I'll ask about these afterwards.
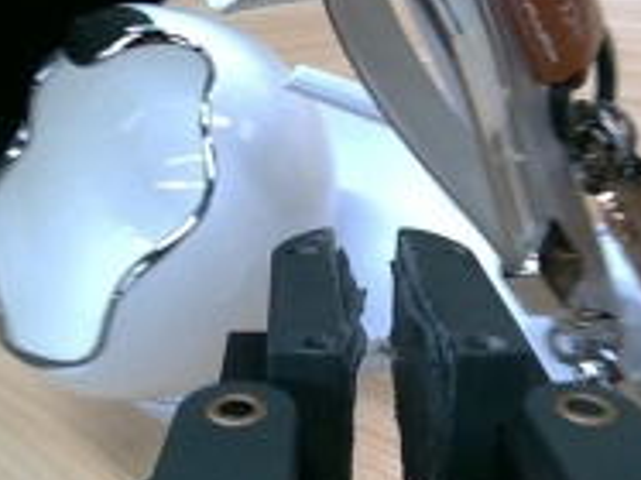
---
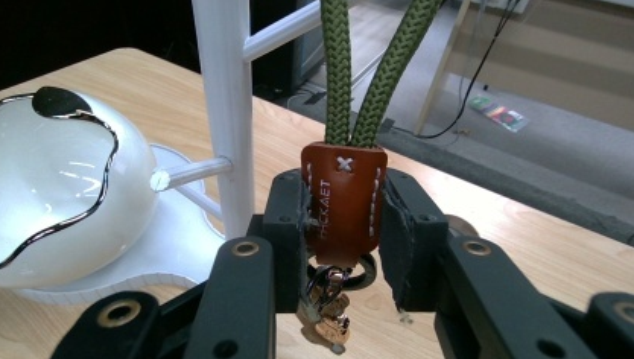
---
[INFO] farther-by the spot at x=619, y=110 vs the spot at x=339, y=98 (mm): 1054
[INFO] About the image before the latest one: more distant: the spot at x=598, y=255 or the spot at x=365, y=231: spot at x=365, y=231
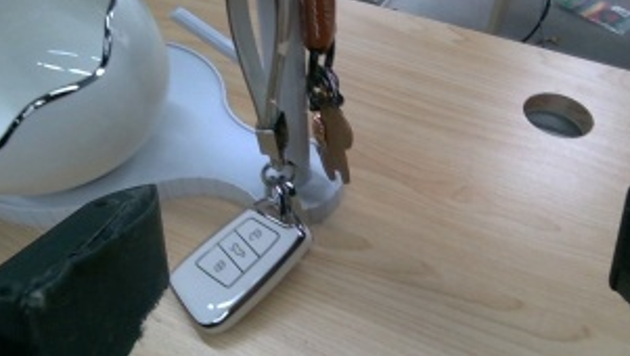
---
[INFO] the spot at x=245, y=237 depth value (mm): 217
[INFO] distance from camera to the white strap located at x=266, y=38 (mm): 190
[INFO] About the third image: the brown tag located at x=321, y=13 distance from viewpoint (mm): 178
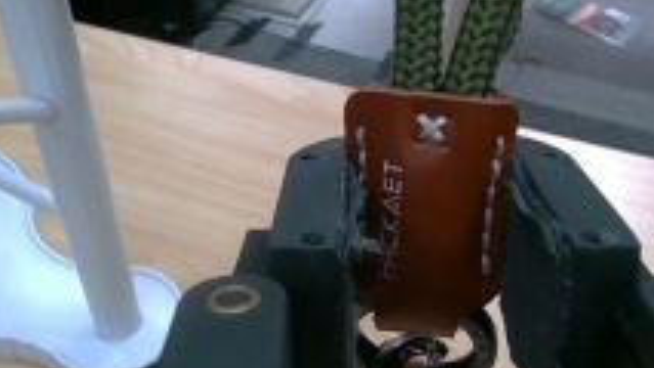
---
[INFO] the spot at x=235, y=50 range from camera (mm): 1695
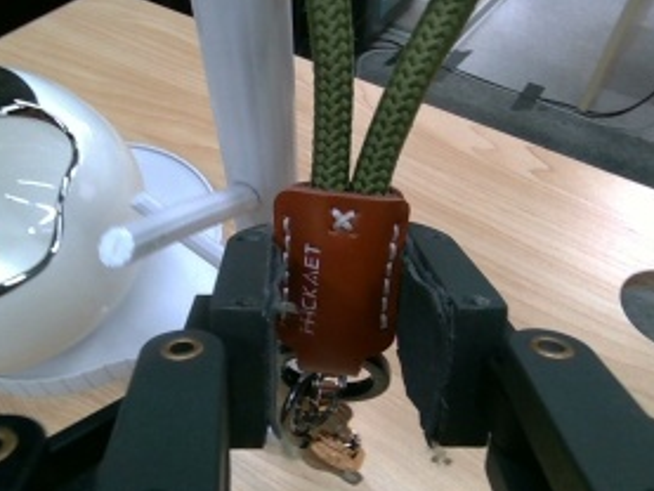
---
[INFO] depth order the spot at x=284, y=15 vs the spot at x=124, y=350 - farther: spot at x=124, y=350
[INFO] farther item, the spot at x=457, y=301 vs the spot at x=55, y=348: spot at x=55, y=348
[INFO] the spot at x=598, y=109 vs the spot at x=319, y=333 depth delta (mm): 1331
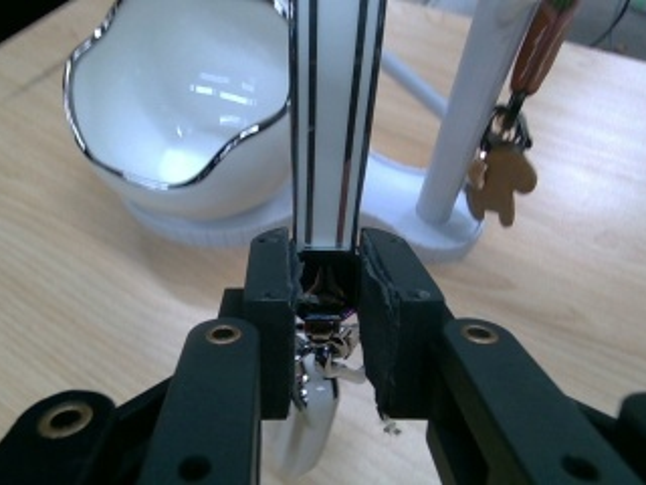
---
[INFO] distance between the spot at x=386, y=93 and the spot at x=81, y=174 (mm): 230
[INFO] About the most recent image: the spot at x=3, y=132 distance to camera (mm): 316
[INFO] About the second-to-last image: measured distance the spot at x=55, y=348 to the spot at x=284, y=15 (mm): 174
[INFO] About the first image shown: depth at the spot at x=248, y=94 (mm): 215
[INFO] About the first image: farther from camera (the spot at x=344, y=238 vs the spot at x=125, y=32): spot at x=344, y=238
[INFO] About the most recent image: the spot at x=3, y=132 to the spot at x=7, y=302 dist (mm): 156
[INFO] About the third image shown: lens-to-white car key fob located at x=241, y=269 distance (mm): 210
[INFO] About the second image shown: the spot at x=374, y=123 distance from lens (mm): 93
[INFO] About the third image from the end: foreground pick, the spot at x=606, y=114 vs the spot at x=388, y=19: spot at x=606, y=114
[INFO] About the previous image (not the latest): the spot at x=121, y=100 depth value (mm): 379
